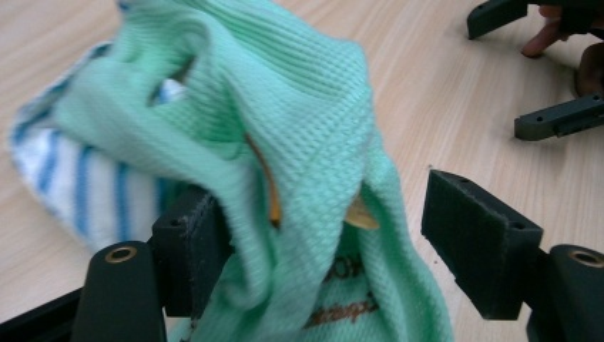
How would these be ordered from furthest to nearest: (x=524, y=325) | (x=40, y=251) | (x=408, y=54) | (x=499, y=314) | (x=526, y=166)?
1. (x=408, y=54)
2. (x=526, y=166)
3. (x=524, y=325)
4. (x=40, y=251)
5. (x=499, y=314)

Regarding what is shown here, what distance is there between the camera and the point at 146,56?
11.1 centimetres

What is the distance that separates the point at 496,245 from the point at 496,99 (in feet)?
0.62

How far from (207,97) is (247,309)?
0.06 metres

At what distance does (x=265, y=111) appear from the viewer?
84 mm

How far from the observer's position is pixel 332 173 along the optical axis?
0.253ft

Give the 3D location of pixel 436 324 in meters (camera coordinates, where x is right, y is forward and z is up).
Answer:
(0.043, 0.099, -0.049)

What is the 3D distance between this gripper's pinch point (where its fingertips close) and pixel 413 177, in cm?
7.6

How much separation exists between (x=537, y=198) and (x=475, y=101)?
73 mm

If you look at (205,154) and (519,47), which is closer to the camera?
(205,154)

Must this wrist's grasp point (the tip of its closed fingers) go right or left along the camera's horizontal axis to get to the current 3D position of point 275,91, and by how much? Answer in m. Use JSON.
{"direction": "left", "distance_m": 0.017}

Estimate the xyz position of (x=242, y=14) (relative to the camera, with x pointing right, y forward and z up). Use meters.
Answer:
(-0.019, 0.096, 0.049)

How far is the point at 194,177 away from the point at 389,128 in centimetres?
12.9

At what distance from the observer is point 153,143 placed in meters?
0.09

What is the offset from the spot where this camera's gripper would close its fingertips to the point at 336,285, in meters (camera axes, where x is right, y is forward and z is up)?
(0.003, 0.001, -0.035)

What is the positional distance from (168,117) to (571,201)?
22.8cm

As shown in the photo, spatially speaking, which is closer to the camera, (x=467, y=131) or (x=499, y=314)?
(x=499, y=314)

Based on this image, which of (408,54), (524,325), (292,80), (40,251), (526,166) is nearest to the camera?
(292,80)

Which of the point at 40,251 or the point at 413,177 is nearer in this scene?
the point at 40,251

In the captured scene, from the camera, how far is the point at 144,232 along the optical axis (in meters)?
0.10

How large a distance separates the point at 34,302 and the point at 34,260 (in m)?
0.01

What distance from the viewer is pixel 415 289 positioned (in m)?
0.10

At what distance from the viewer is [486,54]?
0.787ft

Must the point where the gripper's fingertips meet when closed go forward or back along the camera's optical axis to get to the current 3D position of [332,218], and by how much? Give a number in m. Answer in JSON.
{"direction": "back", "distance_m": 0.038}

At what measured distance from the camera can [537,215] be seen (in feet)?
0.58

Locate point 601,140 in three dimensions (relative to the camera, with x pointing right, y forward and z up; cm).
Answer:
(21.5, 22.0, 2.2)

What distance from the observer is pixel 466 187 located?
0.276 ft
